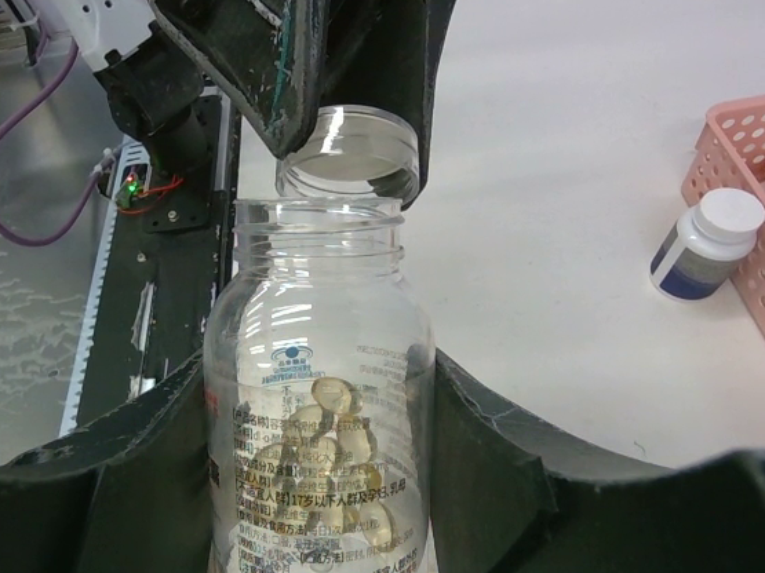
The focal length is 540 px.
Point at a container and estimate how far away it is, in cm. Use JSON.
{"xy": [319, 339], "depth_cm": 9.9}
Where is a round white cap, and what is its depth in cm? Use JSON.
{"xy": [729, 214], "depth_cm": 35.9}
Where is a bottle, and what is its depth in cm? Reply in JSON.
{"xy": [713, 236], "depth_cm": 36.4}
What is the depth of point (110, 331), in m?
0.488
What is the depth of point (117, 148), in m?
0.621
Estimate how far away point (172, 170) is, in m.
0.558
